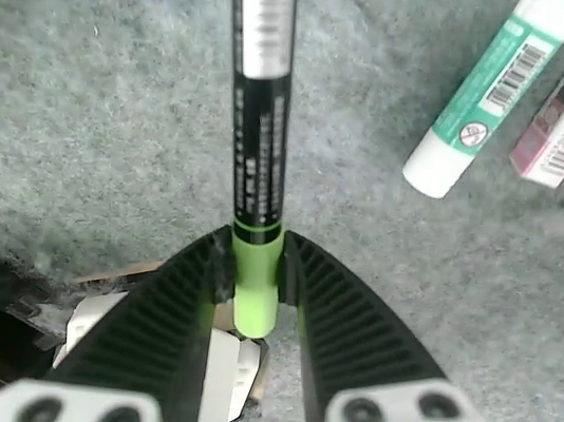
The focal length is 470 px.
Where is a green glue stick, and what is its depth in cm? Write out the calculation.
Position in the image: (491, 84)
Edges: (469, 73), (513, 106)
Apparent span = √((513 - 469)² + (106 - 73)²) = 55 px
Real span ≈ 1.9 cm
Depth = focal length × real span / apparent span = 470 × 1.9 / 55 = 16.2 cm
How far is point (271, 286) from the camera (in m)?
0.13
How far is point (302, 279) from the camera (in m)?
0.11
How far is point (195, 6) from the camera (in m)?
0.17
